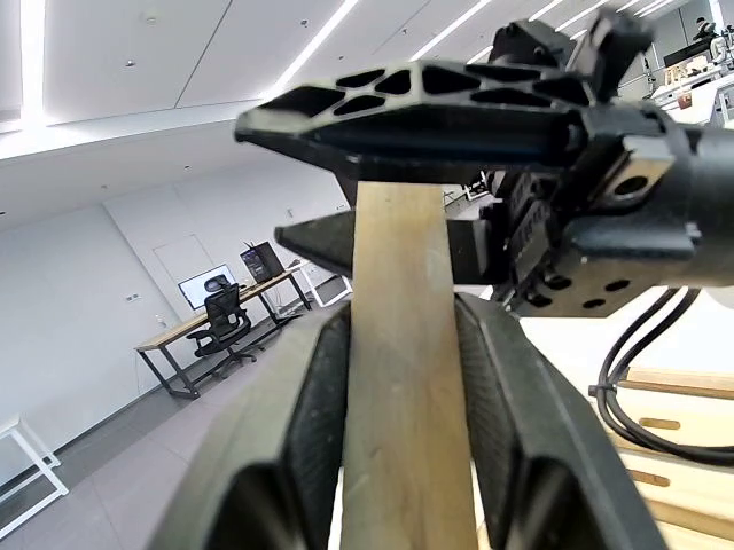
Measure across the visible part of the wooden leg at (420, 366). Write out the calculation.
Actual span: about 2.6 cm
Endpoints: (350, 366), (460, 366)
Span in pixels = 460 - 350 = 110 px
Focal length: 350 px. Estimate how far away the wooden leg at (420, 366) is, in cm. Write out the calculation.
Distance from the camera = focal length * actual span / span in pixels = 350 * 2.6 / 110 = 8.3 cm
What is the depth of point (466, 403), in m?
0.08
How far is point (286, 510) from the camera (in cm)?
5.5
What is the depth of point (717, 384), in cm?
31.1
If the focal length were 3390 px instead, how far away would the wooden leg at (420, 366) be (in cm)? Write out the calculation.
Distance from the camera = focal length * actual span / span in pixels = 3390 * 2.6 / 110 = 80.1 cm
